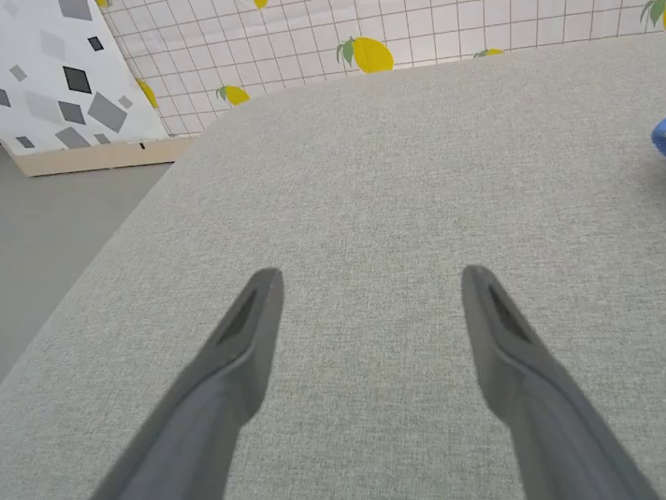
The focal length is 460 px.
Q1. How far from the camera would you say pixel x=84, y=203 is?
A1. 127.9 centimetres

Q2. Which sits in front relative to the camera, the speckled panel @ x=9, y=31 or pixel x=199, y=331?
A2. pixel x=199, y=331

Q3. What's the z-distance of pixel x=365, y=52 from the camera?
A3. 96.6 centimetres

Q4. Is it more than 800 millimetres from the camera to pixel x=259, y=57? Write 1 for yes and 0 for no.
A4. 1

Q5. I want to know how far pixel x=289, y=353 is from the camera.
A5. 23.7 centimetres

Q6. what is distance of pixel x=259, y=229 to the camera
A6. 31.7 centimetres

